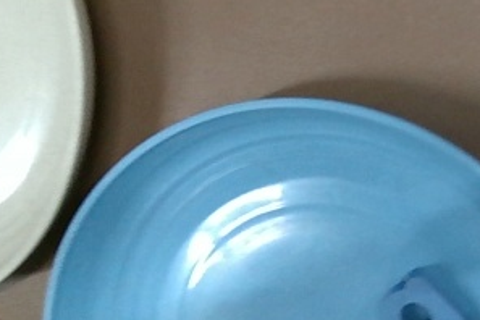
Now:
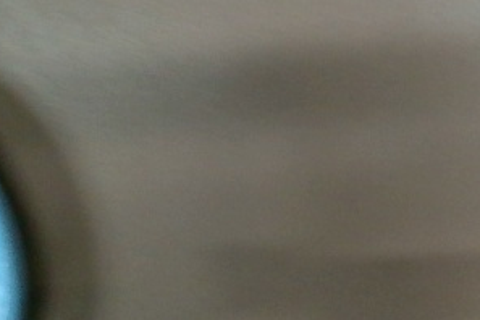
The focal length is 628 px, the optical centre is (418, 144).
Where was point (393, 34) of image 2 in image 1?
out of view
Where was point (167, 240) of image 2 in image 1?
out of view
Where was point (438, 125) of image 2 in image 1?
out of view
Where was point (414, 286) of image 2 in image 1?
out of view
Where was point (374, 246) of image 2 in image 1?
out of view
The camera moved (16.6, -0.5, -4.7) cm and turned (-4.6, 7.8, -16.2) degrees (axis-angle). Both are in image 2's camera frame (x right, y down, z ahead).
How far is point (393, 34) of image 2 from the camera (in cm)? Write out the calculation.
Match in image 1: out of view, so can't triangulate
Depth by eye ~ 24.0 cm
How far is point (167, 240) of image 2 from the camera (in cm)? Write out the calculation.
Match in image 1: out of view, so can't triangulate
Depth by eye ~ 26.4 cm
